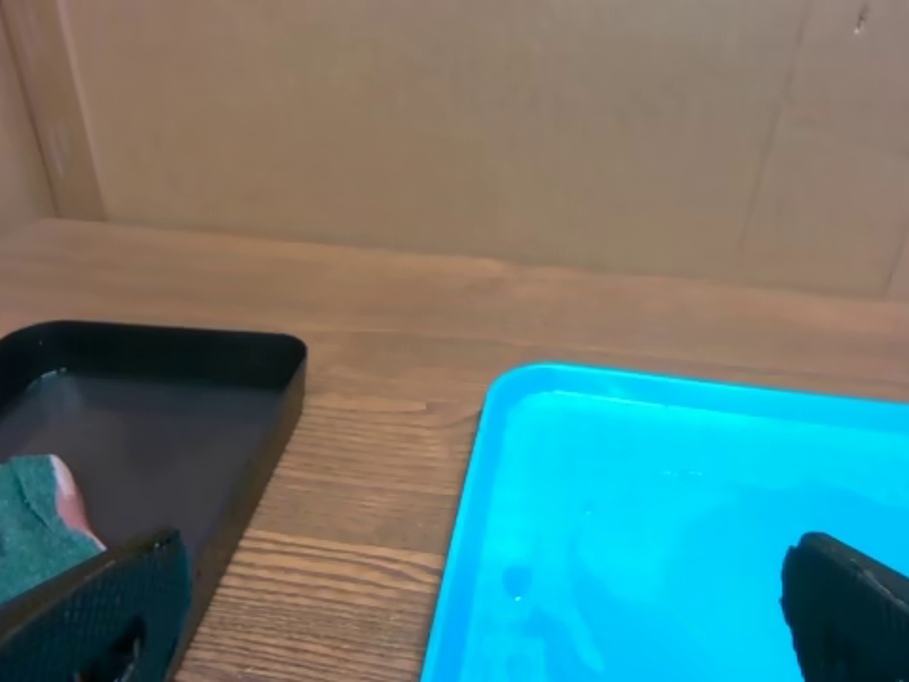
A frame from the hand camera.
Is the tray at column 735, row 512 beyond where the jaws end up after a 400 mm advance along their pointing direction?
no
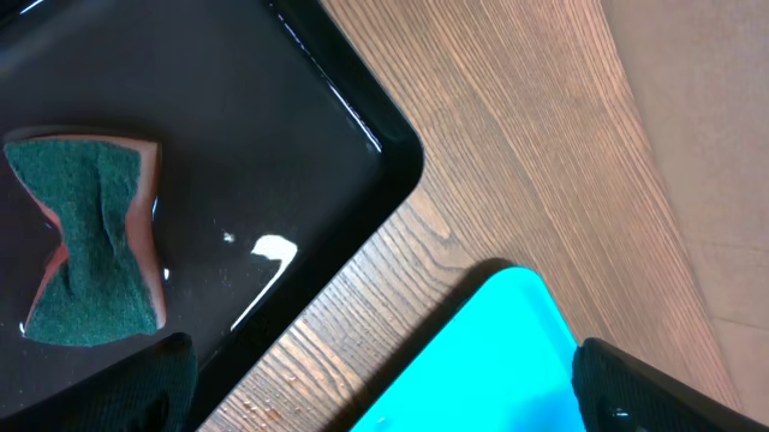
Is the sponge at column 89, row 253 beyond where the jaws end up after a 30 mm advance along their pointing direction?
yes
